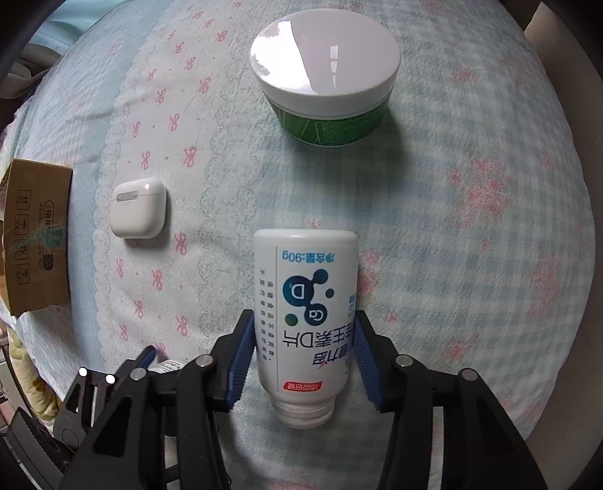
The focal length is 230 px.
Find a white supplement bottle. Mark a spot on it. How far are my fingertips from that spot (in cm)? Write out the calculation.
Where the fingertips would meet: at (302, 321), depth ≈ 12.9 cm
White supplement bottle: at (304, 271), depth ≈ 8.7 cm
Forward = object depth - fingertip depth = 8.7 - 12.9 = -4.2 cm
Right of the fingertips ≈ 0.0 cm
Down from the fingertips ≈ -3.1 cm
Total distance = √(forward² + right² + down²) = √((-4.2)² + 0.0² + (-3.1)²) = 5.2 cm
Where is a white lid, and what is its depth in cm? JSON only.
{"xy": [319, 62], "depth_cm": 7.0}
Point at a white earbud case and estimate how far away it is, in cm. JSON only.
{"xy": [136, 213], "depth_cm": 12.9}
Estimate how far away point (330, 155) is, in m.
0.122
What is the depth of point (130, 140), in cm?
14.3
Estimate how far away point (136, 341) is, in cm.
16.0
